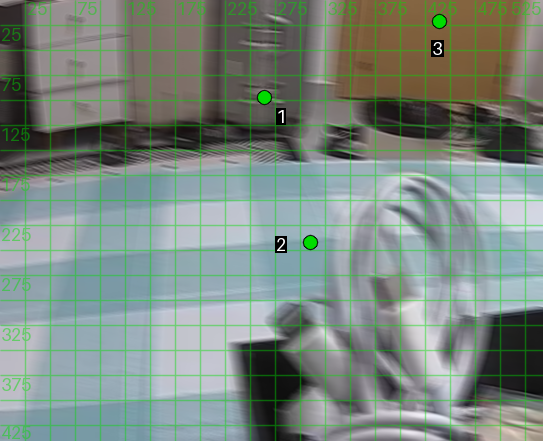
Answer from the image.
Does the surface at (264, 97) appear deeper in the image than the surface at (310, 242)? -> Yes
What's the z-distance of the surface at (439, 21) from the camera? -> 7.3 ft
